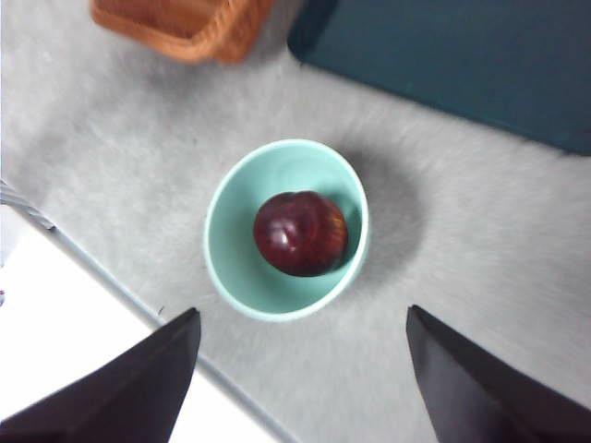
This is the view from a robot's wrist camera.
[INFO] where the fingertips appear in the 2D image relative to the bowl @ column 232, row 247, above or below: Below
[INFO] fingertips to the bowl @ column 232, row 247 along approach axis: 0.190 meters
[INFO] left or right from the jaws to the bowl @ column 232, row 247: Left
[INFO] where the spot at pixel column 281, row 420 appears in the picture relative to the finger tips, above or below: Below
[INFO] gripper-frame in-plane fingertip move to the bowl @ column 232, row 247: Left: 0.056 meters, down: 0.065 meters
